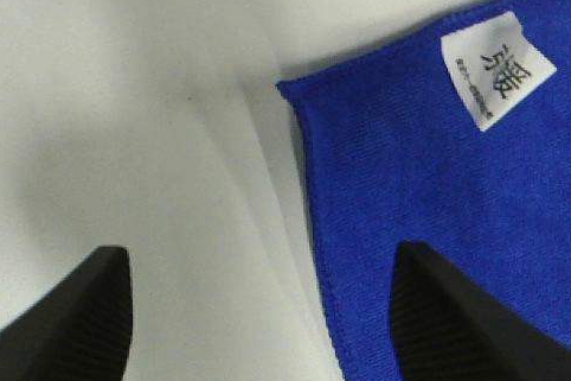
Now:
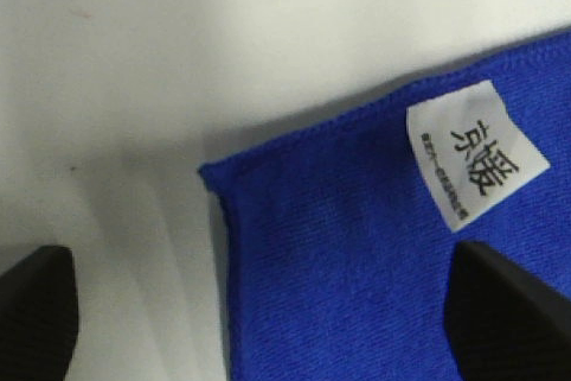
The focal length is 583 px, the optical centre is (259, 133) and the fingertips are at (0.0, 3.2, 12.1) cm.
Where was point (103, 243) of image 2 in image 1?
[215, 154]
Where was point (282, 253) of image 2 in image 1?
[348, 160]
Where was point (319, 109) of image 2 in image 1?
[368, 44]
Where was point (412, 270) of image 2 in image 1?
[459, 174]
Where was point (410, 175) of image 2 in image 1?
[449, 94]
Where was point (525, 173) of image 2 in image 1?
[536, 77]
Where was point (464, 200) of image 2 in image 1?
[490, 105]
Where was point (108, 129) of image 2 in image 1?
[212, 68]
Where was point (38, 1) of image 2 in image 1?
out of view
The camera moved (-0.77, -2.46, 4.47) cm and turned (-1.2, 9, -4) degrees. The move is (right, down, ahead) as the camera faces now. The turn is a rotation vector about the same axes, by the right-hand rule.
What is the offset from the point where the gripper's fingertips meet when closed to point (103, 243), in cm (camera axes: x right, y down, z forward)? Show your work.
Same point in image 1: (215, 154)
Lens distortion: small
With the camera's turn undone = (215, 154) rotated by (1.2, -9, 4) degrees = (120, 136)
Parallax in y = 136 - 243 = -107 px
Pixels from centre = 136 - 133 = 3 px
Depth = (focal length · move down - pixels from centre · move ahead) / parallax = (583 · (-2.46) - 3 · 4.47) / (-107) = (-1434.18 - 13.41) / (-107) = -1447.59 / (-107) = 13.5 cm
Right of the camera = (x - centre x) · depth / focal length = (103 - 259) · 13.5 / 583 = -3.6 cm
Down from the camera = (y - centre y) · depth / focal length = (243 - 133) · 13.5 / 583 = 2.5 cm
From the fingertips = (right, down, depth) - fingertips = (-3.6, 2.5, 13.5) - (0.0, 3.2, 12.1) = (-3.6, -0.7, 1.4) cm
Between the fingers? no
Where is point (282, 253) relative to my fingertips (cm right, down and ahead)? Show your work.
Same point in image 1: (348, 160)
Lens distortion: small
With the camera's turn undone = (348, 160) rotated by (1.2, -9, 4) degrees = (254, 150)
Parallax in y = 150 - 253 = -103 px
Pixels from centre = 150 - 133 = 17 px
Depth = (focal length · move down - pixels from centre · move ahead) / parallax = (583 · (-2.46) - 17 · 4.47) / (-103) = (-1434.18 - 75.99) / (-103) = -1510.17 / (-103) = 14.7 cm
Right of the camera = (x - centre x) · depth / focal length = (282 - 259) · 14.7 / 583 = 0.6 cm
Down from the camera = (y - centre y) · depth / focal length = (253 - 133) · 14.7 / 583 = 3.0 cm
From the fingertips = (right, down, depth) - fingertips = (0.6, 3.0, 14.7) - (0.0, 3.2, 12.1) = (0.6, -0.2, 2.6) cm
Between the fingers? no
